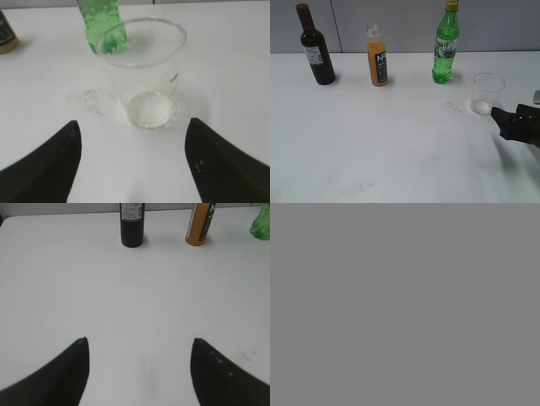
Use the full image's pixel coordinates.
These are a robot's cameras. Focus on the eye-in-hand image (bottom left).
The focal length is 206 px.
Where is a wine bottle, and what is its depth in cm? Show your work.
Pixel: (132, 224)
Opposite edges: (120, 225), (144, 225)
Apparent span = 144 - 120 = 24 px
Actual span ~ 6.0 cm
Distance = focal length * actual span / apparent span = 206 * 6.0 / 24 = 51.5 cm
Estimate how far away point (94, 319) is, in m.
0.41
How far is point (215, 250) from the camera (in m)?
0.57
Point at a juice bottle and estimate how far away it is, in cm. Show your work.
Pixel: (202, 224)
Opposite edges: (189, 219), (209, 226)
Apparent span = sqrt((209 - 189)**2 + (226 - 219)**2) = 21 px
Actual span ~ 5.2 cm
Distance = focal length * actual span / apparent span = 206 * 5.2 / 21 = 51.0 cm
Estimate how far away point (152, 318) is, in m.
0.42
